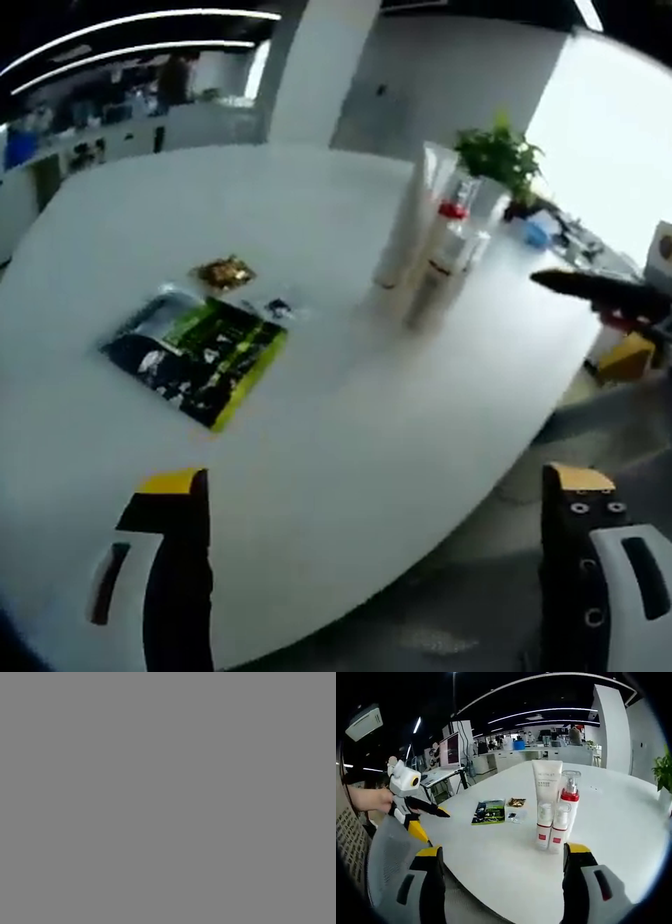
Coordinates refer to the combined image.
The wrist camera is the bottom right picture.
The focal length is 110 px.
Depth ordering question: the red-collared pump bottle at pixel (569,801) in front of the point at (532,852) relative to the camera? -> yep
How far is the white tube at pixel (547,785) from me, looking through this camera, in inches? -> around 8.0 inches
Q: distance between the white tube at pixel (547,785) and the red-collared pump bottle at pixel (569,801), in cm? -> around 5.6 centimeters
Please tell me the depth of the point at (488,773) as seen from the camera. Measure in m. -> around 3.729 meters
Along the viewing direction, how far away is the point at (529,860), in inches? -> around 8.2 inches
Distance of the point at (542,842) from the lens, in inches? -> around 8.2 inches
